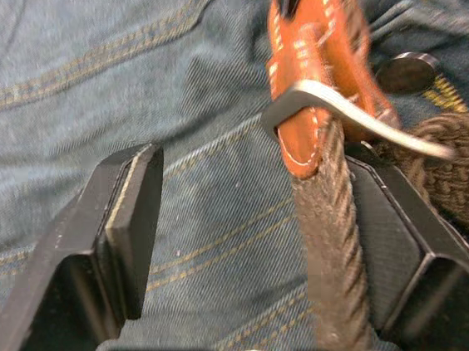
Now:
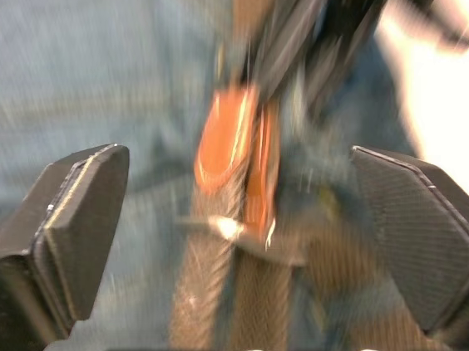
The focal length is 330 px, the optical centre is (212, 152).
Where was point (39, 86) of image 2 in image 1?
[62, 55]
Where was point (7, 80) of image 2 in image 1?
[32, 59]
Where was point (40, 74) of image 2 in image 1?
[60, 41]
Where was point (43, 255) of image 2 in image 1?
on the gripper
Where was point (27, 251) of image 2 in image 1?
on the gripper
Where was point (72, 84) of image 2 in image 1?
[92, 40]
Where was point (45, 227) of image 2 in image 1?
on the gripper
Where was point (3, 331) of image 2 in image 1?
on the gripper
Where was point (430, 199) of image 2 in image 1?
on the gripper
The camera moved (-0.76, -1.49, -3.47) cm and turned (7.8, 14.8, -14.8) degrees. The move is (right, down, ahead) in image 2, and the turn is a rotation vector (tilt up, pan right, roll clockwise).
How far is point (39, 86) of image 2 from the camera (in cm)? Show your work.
In image 1: (62, 55)
Lens distortion: small
Corrected for the turn = (62, 55) rotated by (-7.8, -14.8, 14.8) degrees = (-17, 40)
Parallax in x = -17 - 39 = -56 px
Pixels from centre = -17 - 212 = -229 px
Depth = (focal length * move right - pixels from centre * move ahead) / parallax = (330 * (-0.76) - (-229) * (-3.47)) / (-56) = (-250.8 - 794.63) / (-56) = -1045.43 / (-56) = 18.7 cm
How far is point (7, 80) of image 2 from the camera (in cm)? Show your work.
In image 1: (32, 59)
Lens distortion: small
Corrected for the turn = (32, 59) rotated by (-7.8, -14.8, 14.8) degrees = (-56, 33)
Parallax in x = -56 - 7 = -63 px
Pixels from centre = -56 - 212 = -268 px
Depth = (focal length * move right - pixels from centre * move ahead) / parallax = (330 * (-0.76) - (-268) * (-3.47)) / (-63) = (-250.8 - 929.96) / (-63) = -1180.76 / (-63) = 18.7 cm
